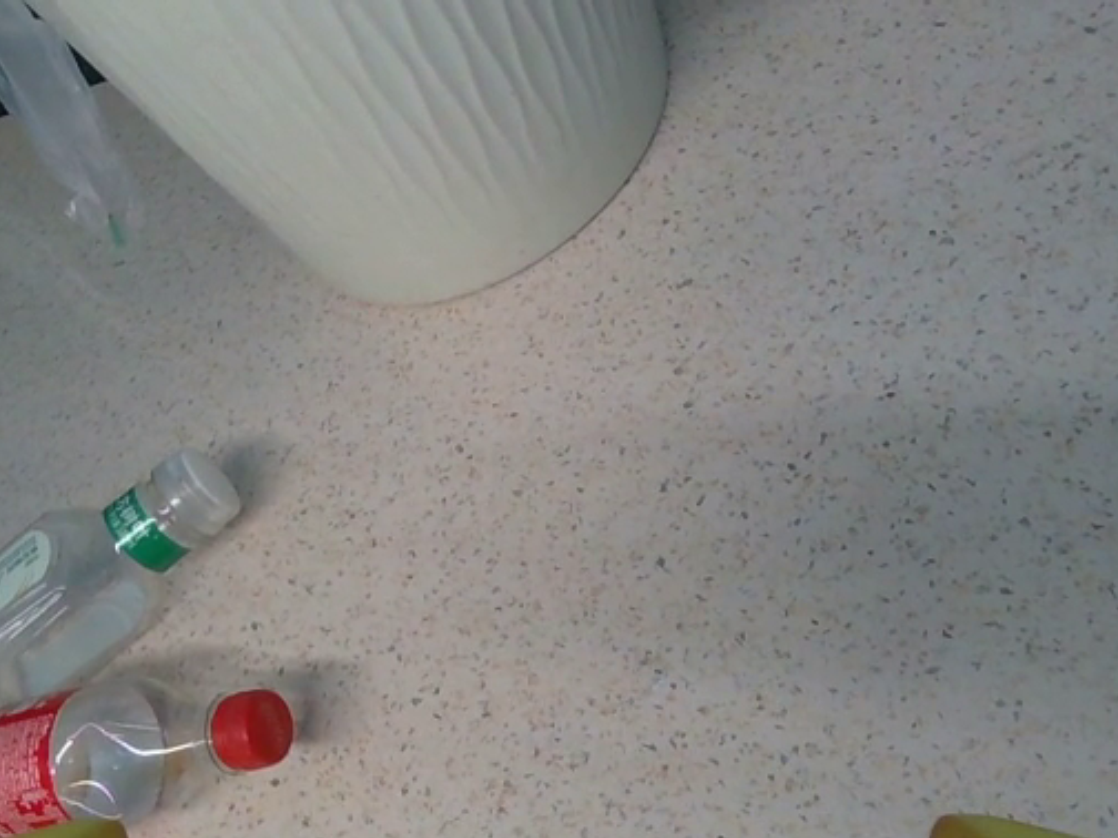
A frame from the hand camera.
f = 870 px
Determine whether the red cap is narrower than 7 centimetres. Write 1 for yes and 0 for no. 1
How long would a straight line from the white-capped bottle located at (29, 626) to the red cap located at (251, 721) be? 13.7 centimetres
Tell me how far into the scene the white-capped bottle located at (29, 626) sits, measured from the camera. 38.5 centimetres
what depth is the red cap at 32.4 centimetres
